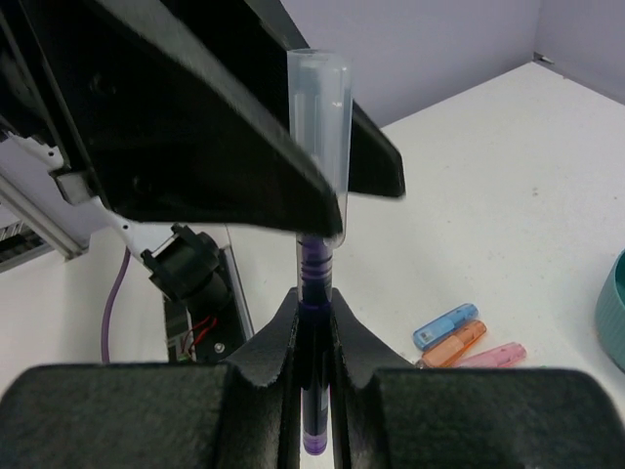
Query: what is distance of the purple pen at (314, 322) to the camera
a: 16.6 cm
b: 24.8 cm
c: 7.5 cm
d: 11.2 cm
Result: d
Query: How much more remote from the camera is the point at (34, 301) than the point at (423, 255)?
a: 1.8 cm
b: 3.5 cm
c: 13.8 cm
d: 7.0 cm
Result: c
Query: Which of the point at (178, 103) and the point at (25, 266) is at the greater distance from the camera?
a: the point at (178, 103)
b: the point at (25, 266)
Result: b
